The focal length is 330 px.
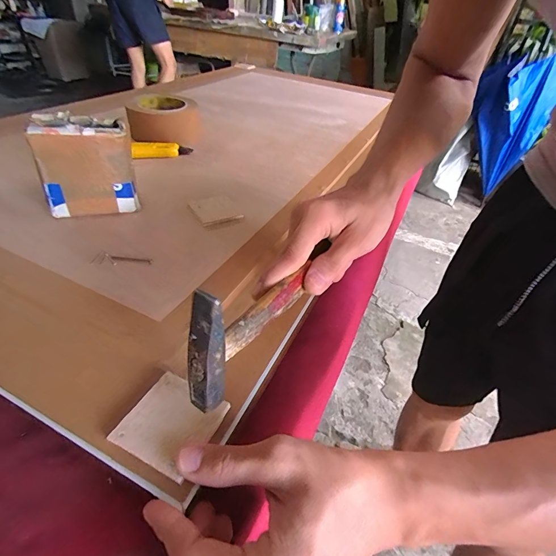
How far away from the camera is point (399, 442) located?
26.78 inches

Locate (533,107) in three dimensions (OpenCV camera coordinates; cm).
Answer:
(141.2, -94.4, 184.1)

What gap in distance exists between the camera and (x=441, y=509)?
6.64 inches

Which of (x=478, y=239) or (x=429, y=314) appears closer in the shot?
(x=478, y=239)

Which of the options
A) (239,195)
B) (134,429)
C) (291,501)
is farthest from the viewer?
(239,195)

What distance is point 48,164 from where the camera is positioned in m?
0.319

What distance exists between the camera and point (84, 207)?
354mm

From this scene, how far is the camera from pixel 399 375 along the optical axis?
3.781ft

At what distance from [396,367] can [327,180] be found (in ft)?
2.957

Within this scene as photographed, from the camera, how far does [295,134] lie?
0.665 metres

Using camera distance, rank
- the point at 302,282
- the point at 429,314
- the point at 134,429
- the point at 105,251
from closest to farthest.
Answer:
the point at 134,429
the point at 302,282
the point at 105,251
the point at 429,314

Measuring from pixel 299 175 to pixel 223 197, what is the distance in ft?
0.455

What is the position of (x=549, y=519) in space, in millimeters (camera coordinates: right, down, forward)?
(134, 119, 164)

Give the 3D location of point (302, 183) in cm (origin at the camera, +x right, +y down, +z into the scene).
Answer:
(3.5, -13.6, 47.9)

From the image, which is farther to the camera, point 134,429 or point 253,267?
point 253,267

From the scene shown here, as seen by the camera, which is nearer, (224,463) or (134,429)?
(224,463)

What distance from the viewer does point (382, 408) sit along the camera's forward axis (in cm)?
105.8

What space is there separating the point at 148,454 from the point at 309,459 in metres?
0.091

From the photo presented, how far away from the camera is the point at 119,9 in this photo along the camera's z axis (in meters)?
2.054

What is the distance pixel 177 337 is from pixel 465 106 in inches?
14.70

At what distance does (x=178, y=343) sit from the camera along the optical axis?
24.8cm

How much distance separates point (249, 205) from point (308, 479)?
1.044 feet

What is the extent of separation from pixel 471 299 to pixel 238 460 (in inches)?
15.52
